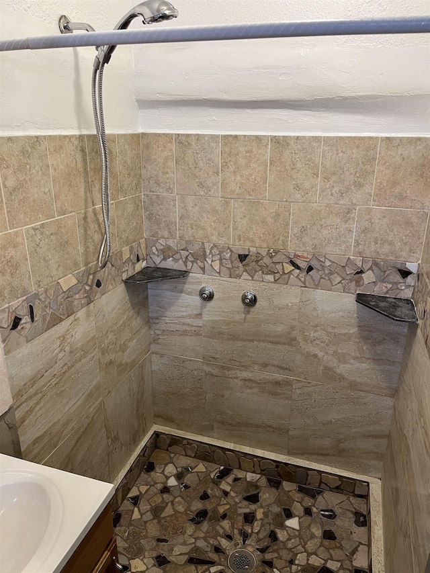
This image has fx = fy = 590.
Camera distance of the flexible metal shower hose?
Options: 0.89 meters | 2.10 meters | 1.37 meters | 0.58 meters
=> 2.10 meters
